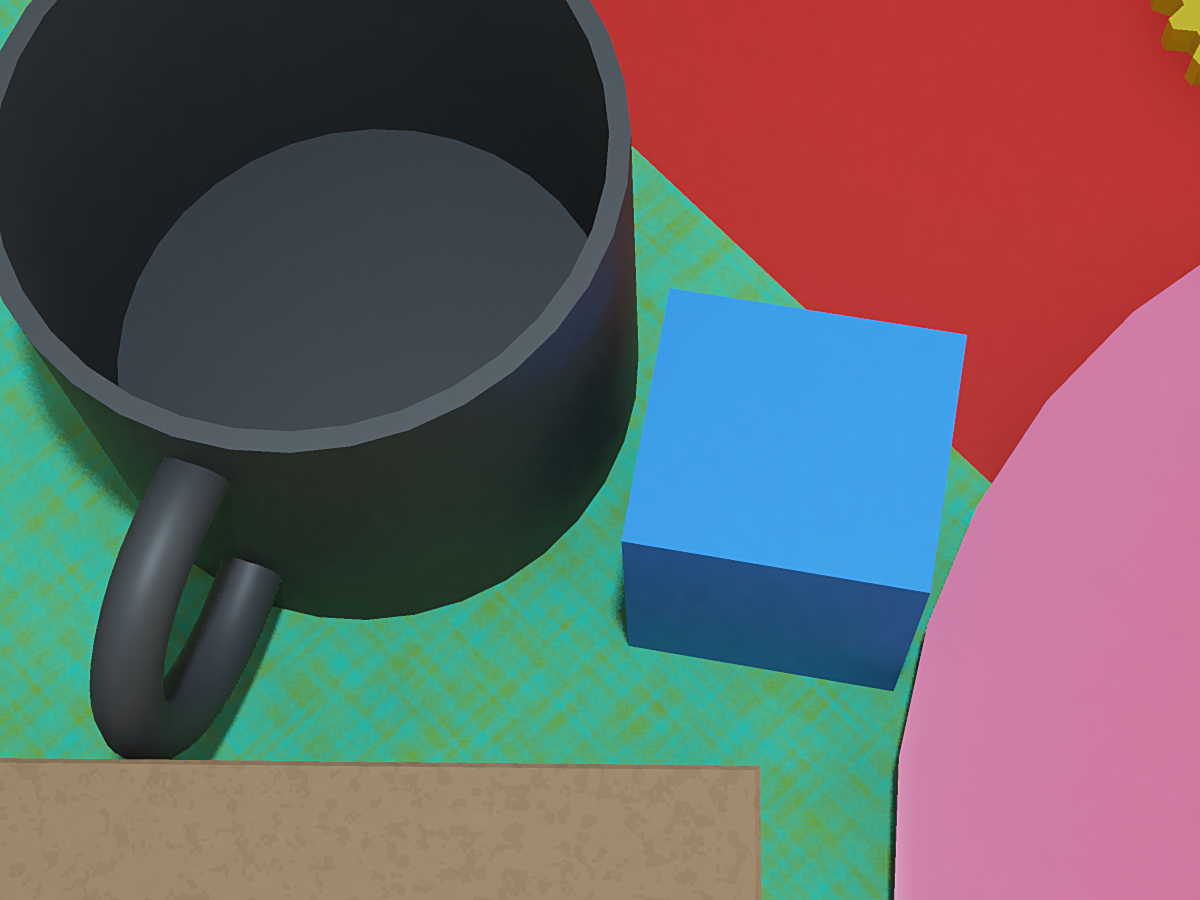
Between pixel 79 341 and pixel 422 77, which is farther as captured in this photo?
pixel 422 77

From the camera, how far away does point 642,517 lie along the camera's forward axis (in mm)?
315

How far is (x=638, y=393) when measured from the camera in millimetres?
381

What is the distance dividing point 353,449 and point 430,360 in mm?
85

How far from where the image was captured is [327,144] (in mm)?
394

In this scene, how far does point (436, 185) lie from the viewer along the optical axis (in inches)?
15.39

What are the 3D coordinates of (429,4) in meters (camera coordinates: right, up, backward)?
(-0.027, 0.069, -0.352)

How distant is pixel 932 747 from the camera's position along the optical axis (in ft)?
1.122

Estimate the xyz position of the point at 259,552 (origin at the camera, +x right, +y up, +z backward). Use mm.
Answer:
(-51, -15, -340)

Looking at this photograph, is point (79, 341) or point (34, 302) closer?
point (34, 302)

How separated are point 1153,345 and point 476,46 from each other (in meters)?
0.119

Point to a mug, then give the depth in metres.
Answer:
[315, 298], 0.384 metres

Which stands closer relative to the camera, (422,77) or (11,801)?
(11,801)

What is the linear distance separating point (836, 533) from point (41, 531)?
0.140 meters

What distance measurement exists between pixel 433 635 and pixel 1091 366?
11.5cm

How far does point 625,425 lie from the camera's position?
374 millimetres

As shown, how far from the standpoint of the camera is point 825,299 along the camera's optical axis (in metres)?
0.388

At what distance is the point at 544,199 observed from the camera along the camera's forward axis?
0.389 m
